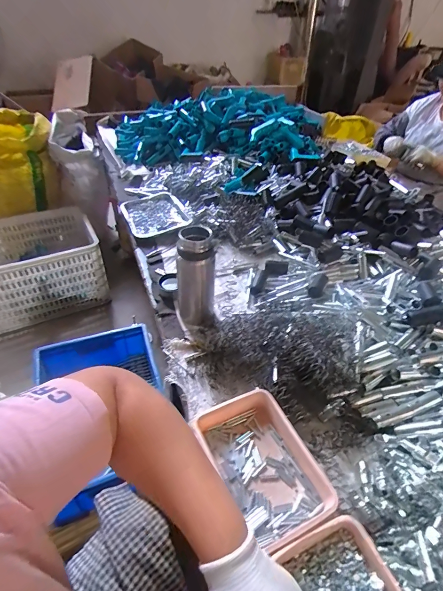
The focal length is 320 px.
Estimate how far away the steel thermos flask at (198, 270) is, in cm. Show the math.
Edge pixels: (195, 225), (195, 326)
Physical span ≈ 21.3 cm
Apparent span = 326 − 225 = 101 px
Distance from the camera = focal length × physical span ÷ apparent span = 320 × 21.3 ÷ 101 = 67.5 cm
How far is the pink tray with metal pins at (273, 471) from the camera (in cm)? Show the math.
Edge pixels: (226, 400), (306, 533)
Physical span ≈ 23.2 cm
Apparent span = √((306 − 226)² + (533 − 400)²) = 155 px
Distance from the camera = focal length × physical span ÷ apparent span = 320 × 23.2 ÷ 155 = 47.9 cm
